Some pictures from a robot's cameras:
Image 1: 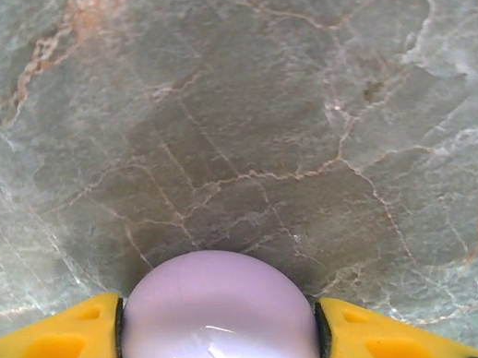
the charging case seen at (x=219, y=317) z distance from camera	3.1 in.
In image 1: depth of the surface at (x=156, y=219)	3.5 in.
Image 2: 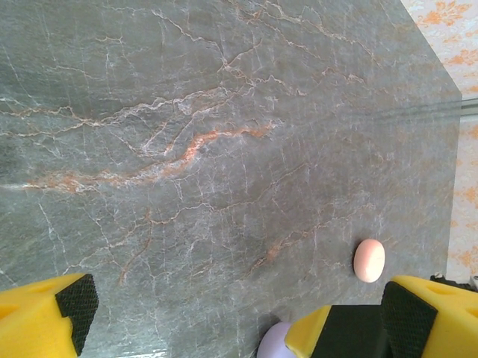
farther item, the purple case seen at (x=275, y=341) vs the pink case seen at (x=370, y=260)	The pink case.
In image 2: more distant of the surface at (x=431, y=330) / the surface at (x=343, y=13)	The surface at (x=343, y=13).
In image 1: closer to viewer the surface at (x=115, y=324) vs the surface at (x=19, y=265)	The surface at (x=115, y=324).
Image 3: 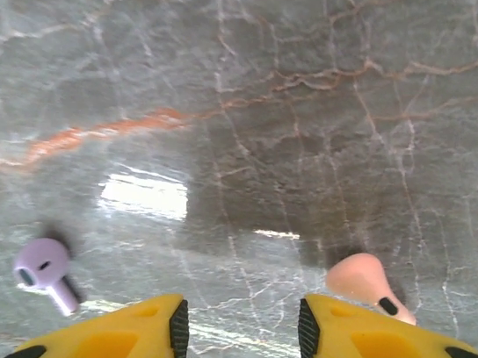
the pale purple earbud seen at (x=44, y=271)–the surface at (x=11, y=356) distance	2.1 in.
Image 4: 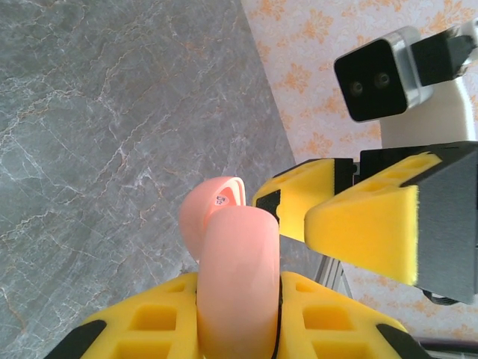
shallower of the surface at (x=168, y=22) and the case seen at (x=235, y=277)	The case seen at (x=235, y=277).
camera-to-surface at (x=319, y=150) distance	24.1 in.
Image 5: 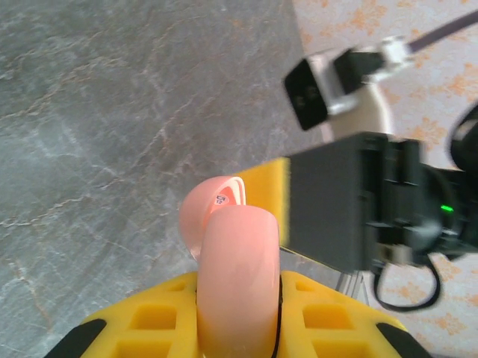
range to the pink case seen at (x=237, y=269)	2.6 in.
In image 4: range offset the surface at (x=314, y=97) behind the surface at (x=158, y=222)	11.8 in.
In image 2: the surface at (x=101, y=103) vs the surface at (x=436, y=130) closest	The surface at (x=101, y=103).
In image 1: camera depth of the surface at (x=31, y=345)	2.6 in.
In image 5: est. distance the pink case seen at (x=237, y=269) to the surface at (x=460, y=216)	6.7 in.
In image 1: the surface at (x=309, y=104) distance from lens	3.0 in.
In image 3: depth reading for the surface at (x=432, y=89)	3.2 in.
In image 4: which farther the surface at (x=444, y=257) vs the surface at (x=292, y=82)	The surface at (x=292, y=82).
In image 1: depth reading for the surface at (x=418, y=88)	2.9 in.
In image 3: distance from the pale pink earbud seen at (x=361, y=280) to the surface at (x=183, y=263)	2.2 in.
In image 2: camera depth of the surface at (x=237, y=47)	8.3 in.
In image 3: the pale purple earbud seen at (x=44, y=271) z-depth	4.3 in.
